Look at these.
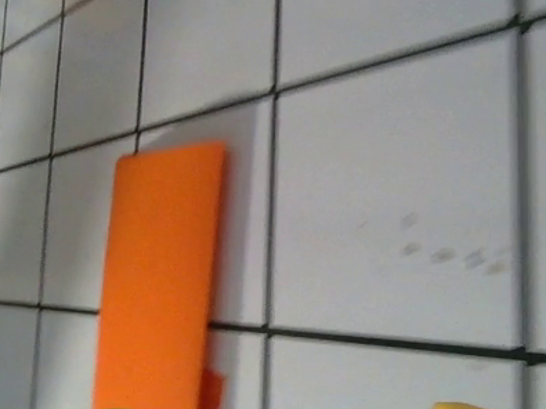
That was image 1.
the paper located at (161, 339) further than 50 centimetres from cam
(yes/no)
no

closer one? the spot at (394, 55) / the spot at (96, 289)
the spot at (394, 55)

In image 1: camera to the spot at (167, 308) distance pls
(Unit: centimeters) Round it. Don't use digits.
twenty-six centimetres

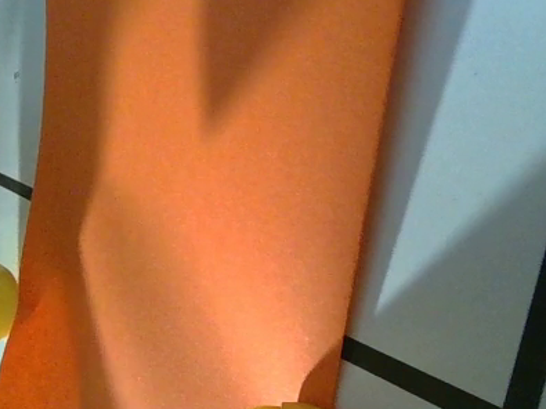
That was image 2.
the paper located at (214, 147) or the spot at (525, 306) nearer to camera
the spot at (525, 306)

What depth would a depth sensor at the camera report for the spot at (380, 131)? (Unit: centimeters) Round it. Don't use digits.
eight centimetres

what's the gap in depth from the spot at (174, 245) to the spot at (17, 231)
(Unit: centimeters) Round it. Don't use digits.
five centimetres

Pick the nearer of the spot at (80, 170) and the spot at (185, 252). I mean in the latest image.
the spot at (185, 252)

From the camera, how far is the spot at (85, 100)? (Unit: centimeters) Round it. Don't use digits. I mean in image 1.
thirty-four centimetres

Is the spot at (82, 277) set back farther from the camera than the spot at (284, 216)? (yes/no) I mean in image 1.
yes

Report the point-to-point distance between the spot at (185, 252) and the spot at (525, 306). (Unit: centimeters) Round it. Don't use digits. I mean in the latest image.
six centimetres

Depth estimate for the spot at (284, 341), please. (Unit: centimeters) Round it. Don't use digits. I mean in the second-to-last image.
twenty-one centimetres

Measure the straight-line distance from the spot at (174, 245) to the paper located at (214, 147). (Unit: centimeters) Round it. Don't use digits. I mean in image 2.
two centimetres

